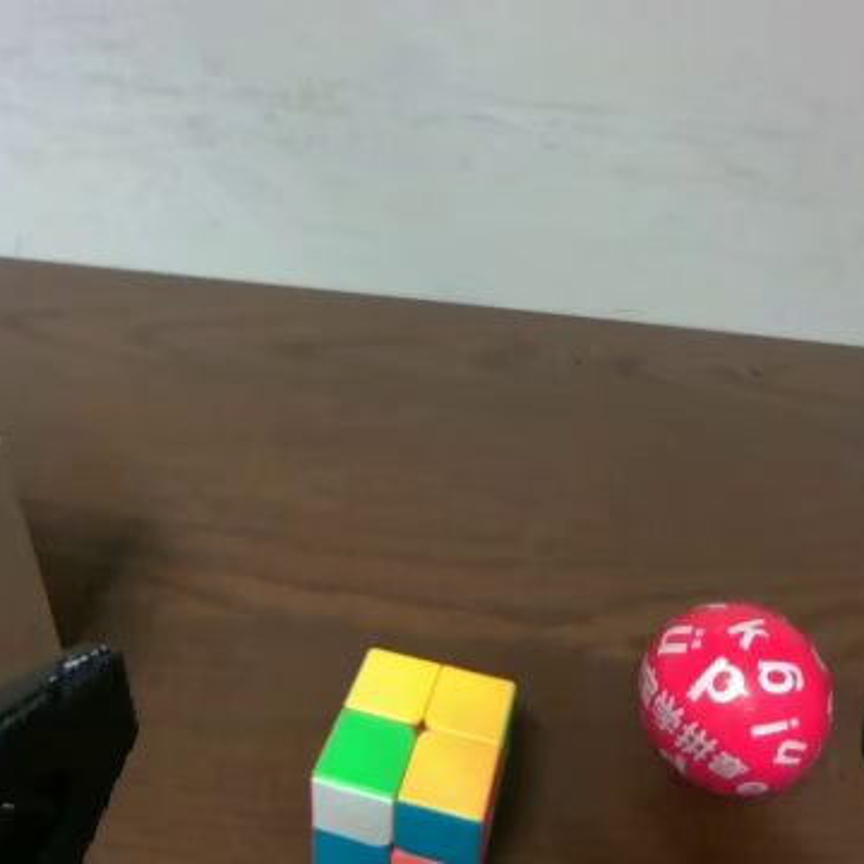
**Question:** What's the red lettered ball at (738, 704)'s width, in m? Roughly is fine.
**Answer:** 0.06

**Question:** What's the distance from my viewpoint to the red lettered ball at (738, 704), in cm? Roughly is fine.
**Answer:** 24

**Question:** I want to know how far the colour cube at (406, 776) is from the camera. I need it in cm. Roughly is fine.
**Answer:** 21

